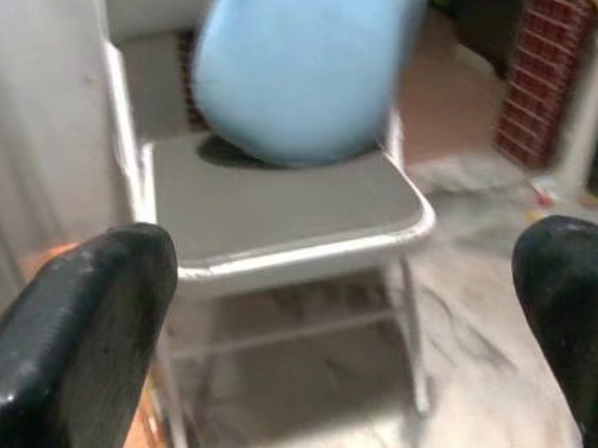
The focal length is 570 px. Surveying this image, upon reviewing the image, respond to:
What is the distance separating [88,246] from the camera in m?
0.081

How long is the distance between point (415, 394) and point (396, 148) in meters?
0.422

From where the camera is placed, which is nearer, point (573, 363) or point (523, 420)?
point (573, 363)

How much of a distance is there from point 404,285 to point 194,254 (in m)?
0.394

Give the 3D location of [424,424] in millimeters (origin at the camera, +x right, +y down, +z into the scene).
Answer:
(212, 341, 962)

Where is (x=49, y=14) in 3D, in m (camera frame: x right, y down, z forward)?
(-0.378, -0.318, 0.867)

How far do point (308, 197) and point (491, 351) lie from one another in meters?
0.537

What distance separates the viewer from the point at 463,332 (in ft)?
3.677

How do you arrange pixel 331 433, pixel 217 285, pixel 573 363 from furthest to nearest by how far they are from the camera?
1. pixel 331 433
2. pixel 217 285
3. pixel 573 363

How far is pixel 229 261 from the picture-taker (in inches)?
27.31

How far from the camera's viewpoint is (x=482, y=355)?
1.078 m

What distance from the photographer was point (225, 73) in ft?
2.685

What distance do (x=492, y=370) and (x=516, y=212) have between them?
1.678 feet

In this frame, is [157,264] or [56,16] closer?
[157,264]

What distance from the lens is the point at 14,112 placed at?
35.86 inches

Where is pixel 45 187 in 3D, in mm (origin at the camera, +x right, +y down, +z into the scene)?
(-439, -63, 995)

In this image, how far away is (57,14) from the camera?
0.871 metres

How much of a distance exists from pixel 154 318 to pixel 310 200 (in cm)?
69.9

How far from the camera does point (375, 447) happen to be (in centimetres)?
93.3

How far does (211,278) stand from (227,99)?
28.2 centimetres

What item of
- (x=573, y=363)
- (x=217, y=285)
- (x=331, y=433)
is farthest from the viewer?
(x=331, y=433)

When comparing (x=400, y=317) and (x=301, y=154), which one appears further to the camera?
(x=400, y=317)

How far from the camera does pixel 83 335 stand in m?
0.066
